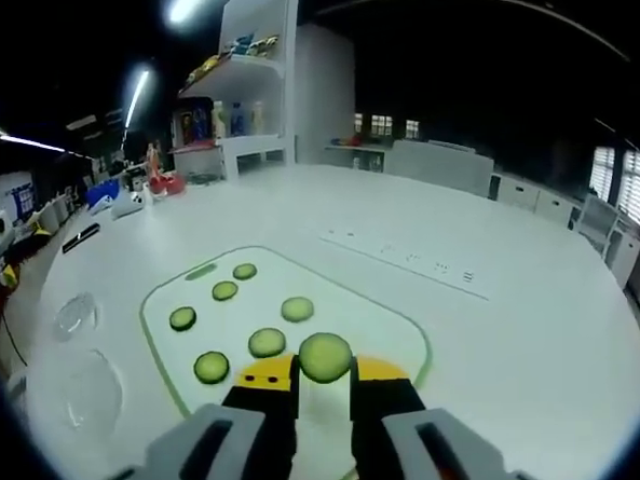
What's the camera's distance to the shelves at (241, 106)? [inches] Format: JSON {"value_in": 40.8}
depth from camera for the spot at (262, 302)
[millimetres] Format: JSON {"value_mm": 223}
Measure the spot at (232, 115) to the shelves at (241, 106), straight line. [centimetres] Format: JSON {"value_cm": 7.2}
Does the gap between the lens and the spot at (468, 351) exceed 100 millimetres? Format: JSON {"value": true}
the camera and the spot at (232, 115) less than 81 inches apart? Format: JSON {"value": true}
